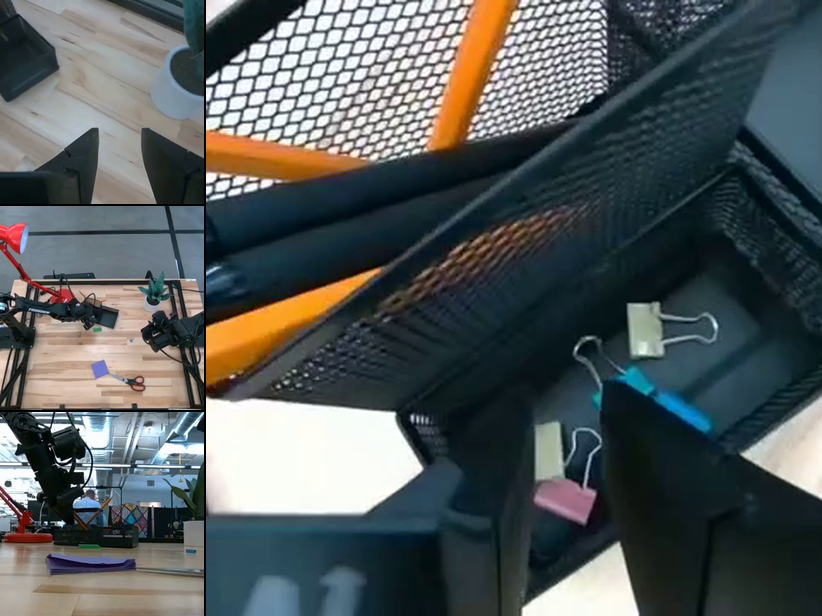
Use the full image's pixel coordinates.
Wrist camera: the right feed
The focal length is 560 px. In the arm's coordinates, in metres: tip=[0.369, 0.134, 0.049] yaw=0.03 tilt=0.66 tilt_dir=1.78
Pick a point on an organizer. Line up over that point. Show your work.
Organizer: pixel (775, 240)
Going straight down, the gripper lands at: (583, 432)
Gap right in the picture ≈ 0.049 m
Gap up in the picture ≈ 0.043 m
Picture right, in the arm's axes = (cos(yaw), sin(yaw)) = (cos(0.03), sin(0.03)) = (1.000, 0.030)
Picture up, in the arm's axes = (-sin(yaw), cos(yaw)) = (-0.030, 1.000)
Move = gap right * picture right + gap up * picture up = 0.049 * (1.000, 0.030) + 0.043 * (-0.030, 1.000) = (0.048, 0.044) m
Target = tip + move = (0.369, 0.134) + (0.048, 0.044) = (0.417, 0.178) m
Length of the move = sqrt(0.048^2 + 0.044^2) = 0.065 m
Lined up before the move (within 0.02 m)? 0.065 >= 0.02, so no
